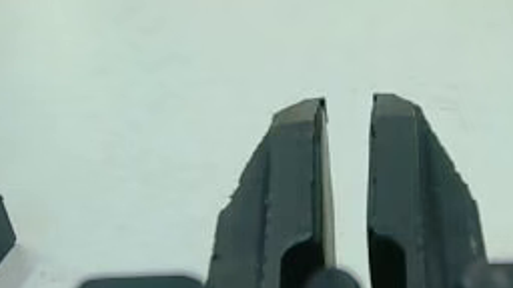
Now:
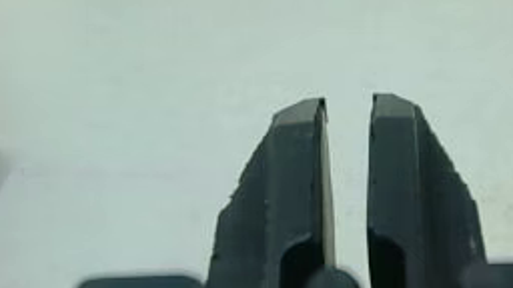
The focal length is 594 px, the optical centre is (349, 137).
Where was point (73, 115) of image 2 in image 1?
[101, 214]
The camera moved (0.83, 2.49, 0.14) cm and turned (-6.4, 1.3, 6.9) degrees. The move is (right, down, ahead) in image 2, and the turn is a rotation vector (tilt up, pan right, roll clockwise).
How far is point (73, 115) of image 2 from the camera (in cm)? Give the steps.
In image 1: (101, 214)
Lens distortion: small
With the camera's turn undone = (101, 214) rotated by (6.4, -1.3, -6.9) degrees = (95, 178)
Shift in y = 178 − 115 = 63 px
Pixels from centre = 178 − 137 = 41 px
Depth = (focal length × move down − pixels from centre × move ahead) ÷ shift = (594 × 2.49 − 41 × 0.14) ÷ 63 = (1479.06 − 5.74) ÷ 63 = 1473.32 ÷ 63 = 23.4 cm
